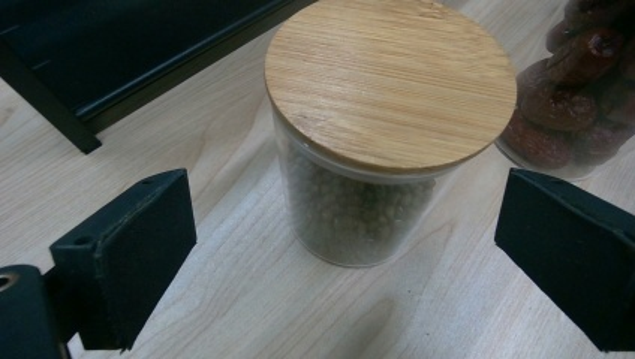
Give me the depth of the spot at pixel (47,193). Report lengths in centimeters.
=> Approx. 12.2 cm.
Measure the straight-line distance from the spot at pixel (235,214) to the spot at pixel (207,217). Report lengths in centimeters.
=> Approx. 1.0 cm.
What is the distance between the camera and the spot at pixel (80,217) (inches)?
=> Approx. 4.6 in.
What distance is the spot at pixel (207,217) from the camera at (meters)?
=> Approx. 0.118 m.
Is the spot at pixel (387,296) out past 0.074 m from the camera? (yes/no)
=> Yes.
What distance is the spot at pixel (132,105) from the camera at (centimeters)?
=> Approx. 14.7 cm.
